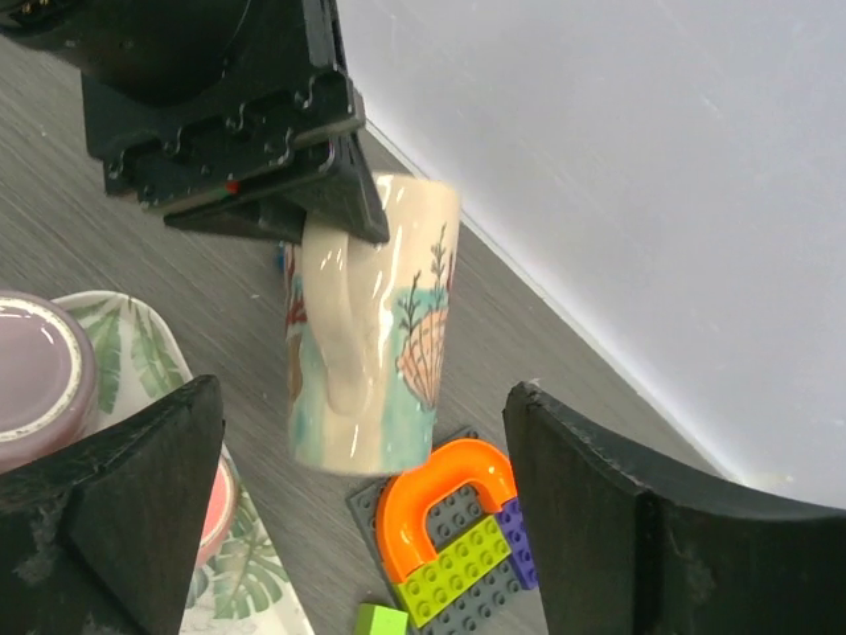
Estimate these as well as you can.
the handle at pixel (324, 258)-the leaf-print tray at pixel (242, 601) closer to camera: handle
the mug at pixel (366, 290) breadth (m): 0.073
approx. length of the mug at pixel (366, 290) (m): 0.133
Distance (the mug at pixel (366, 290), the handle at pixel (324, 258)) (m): 0.025
